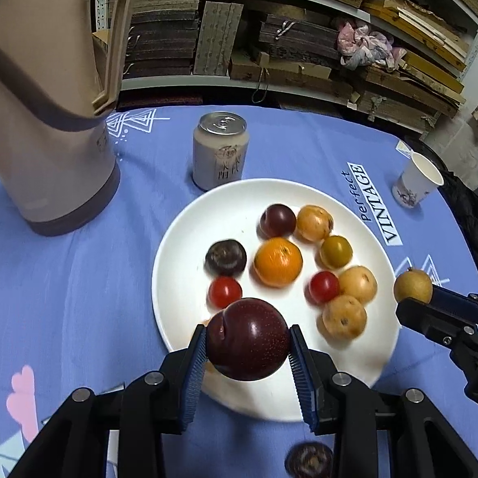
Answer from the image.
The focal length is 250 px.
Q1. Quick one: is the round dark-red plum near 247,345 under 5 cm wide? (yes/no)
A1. yes

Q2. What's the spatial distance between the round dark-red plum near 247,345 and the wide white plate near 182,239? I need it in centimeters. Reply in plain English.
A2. In the real scene, the round dark-red plum near 247,345 and the wide white plate near 182,239 are separated by 16.8 cm, point to point.

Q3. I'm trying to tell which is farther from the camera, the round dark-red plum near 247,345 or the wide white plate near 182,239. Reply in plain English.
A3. Of the round dark-red plum near 247,345 and the wide white plate near 182,239, the one sitting further away is the wide white plate.

